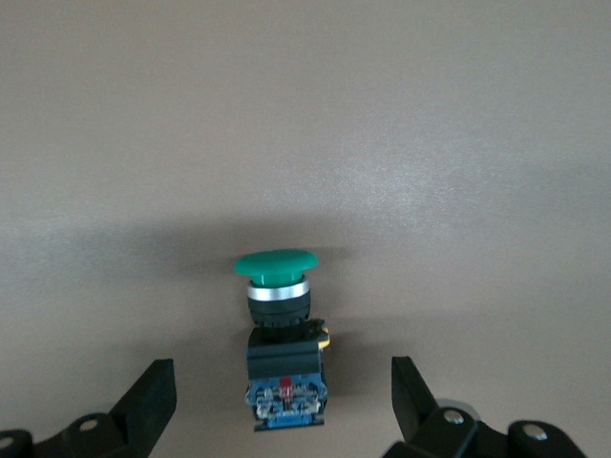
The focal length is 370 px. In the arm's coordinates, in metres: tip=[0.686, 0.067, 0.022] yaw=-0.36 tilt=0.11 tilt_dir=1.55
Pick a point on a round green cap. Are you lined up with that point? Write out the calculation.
Round green cap: at (279, 267)
Going straight down, the gripper lands at: (283, 364)
Error right in the image ~ -0.002 m
Error up in the image ~ 0.043 m
Image right, in the arm's axes = (cos(yaw), sin(yaw)) = (cos(-0.36), sin(-0.36)) = (0.936, -0.352)
Image up, in the arm's axes = (-sin(yaw), cos(yaw)) = (0.352, 0.936)
Move = error right * image right + error up * image up = -0.002 * (0.936, -0.352) + 0.043 * (0.352, 0.936) = (0.013, 0.041) m
Target = tip + move = (0.686, 0.067) + (0.013, 0.041) = (0.699, 0.108) m
Distance to move = sqrt(0.013**2 + 0.041**2) = 0.043 m
Lined up (within 0.02 m)? 0.043 >= 0.02, so no
